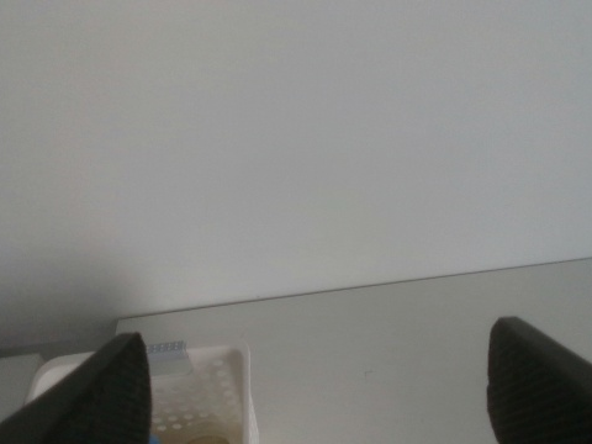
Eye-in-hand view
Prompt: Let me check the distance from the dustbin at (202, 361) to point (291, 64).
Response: 26.6 cm

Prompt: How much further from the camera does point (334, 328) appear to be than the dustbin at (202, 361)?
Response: 17.5 cm

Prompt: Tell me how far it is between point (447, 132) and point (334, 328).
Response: 26.0 cm

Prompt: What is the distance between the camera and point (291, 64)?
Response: 48.2 cm

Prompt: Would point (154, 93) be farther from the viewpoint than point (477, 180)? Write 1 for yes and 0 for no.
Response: 0

